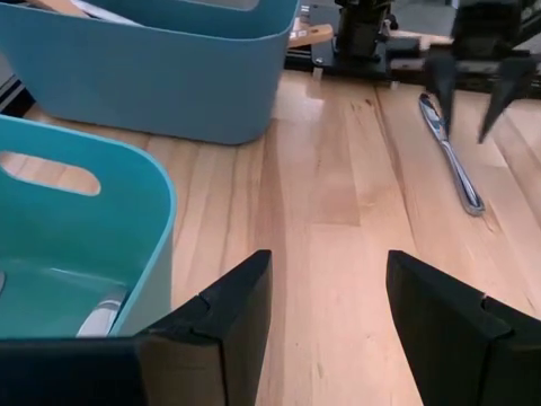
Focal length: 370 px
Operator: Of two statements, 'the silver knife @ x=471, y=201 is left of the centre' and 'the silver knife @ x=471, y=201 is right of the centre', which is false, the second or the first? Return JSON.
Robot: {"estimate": "the first"}
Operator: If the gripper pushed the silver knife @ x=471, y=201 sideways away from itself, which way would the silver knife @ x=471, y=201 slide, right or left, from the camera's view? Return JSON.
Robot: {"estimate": "right"}
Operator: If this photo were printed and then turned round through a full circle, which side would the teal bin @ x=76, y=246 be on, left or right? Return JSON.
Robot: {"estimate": "left"}
